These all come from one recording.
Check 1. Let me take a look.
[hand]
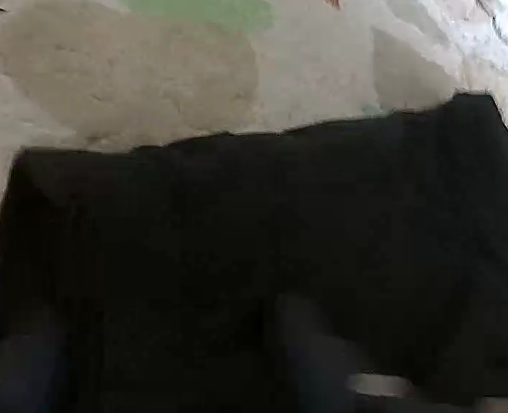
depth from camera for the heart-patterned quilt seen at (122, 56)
19.4 cm
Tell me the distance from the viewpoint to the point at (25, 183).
11.7 cm
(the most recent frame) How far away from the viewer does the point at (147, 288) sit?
12.2 cm
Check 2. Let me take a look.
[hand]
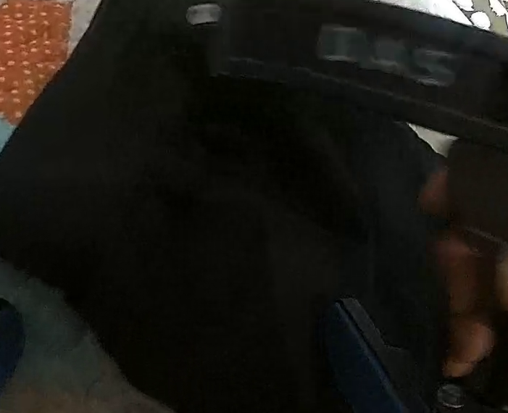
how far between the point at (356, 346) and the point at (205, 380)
4.5 cm
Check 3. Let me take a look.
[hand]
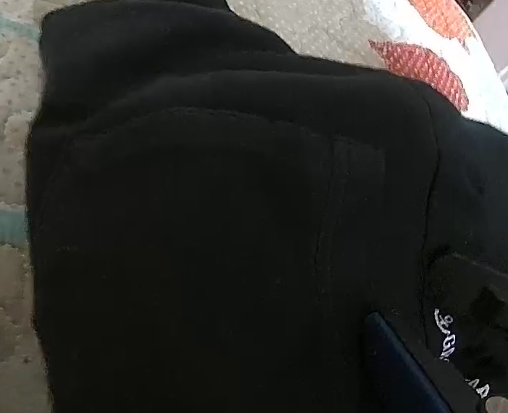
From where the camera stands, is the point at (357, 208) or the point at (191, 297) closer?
the point at (191, 297)
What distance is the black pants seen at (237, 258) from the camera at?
10.3 cm
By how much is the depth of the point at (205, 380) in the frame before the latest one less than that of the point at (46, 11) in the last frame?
3.0 cm
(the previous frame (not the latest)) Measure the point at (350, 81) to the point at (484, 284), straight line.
8.1 cm
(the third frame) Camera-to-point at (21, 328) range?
10.3 cm
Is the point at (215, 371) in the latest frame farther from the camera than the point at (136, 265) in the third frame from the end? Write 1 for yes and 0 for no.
0
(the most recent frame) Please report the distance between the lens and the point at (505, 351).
12.7 cm
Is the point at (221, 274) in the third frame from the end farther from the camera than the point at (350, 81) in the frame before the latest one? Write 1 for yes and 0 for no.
1
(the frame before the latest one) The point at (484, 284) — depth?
12.0 cm
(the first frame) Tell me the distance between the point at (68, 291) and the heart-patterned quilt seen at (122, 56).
12.5 cm
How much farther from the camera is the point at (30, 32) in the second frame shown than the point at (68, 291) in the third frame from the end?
3.6 cm
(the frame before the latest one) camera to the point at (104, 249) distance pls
11.6 cm
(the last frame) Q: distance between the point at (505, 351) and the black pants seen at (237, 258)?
10.0 cm
